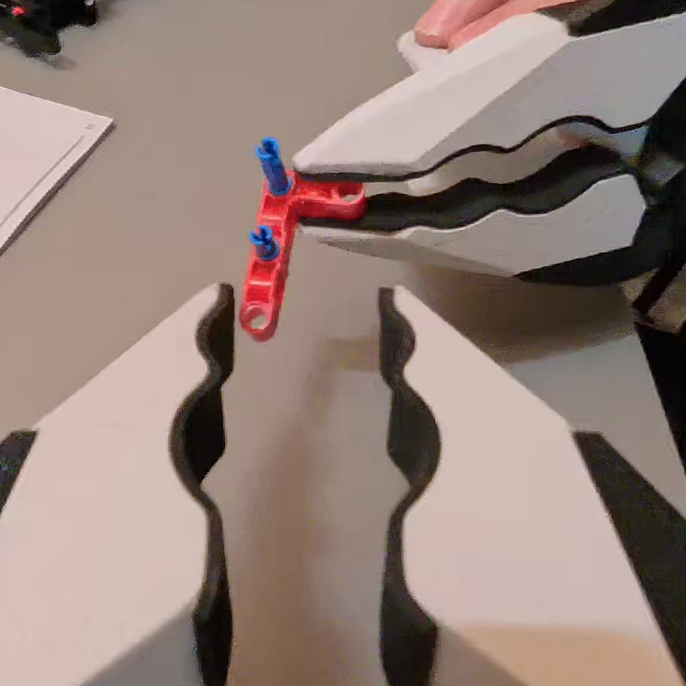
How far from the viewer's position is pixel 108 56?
32.1 centimetres

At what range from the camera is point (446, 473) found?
0.088 m

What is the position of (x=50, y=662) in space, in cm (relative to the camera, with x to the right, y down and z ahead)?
(-2.8, 3.1, 6.4)

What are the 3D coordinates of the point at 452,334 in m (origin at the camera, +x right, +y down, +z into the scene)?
(0.018, -0.001, 0.119)

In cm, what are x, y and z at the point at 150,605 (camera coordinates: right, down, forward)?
(-2.0, 2.7, 7.0)

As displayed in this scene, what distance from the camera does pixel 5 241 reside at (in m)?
0.238

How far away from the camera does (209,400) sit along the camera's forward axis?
10.3 centimetres

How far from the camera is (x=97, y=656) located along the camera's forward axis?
64 mm

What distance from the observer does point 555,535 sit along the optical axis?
80mm

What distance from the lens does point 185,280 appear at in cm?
24.2

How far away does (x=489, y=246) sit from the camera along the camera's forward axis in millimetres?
181

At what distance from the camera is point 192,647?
0.068 meters
